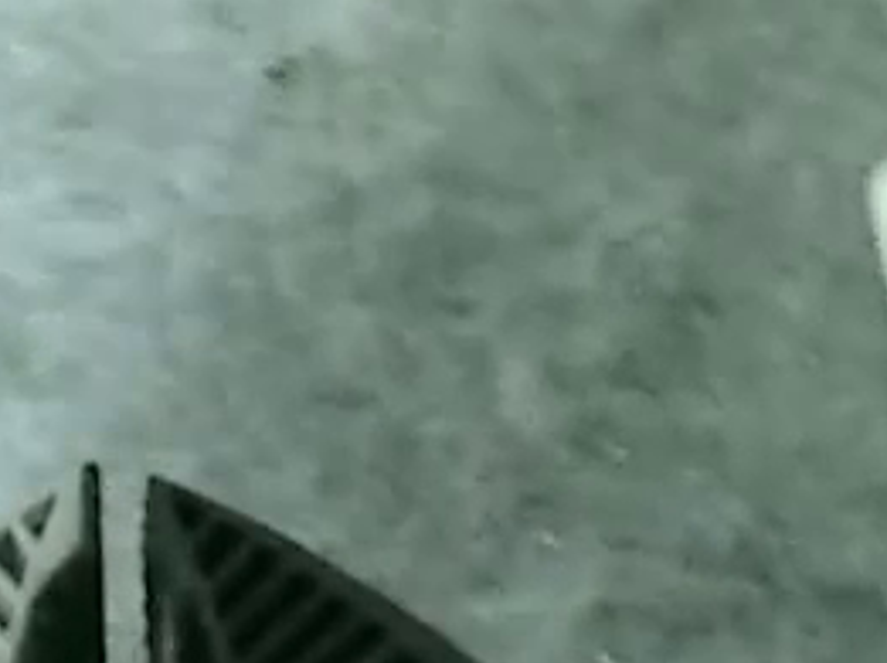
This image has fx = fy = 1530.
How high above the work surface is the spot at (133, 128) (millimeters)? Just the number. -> 0
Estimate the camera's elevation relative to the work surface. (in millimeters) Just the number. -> 156
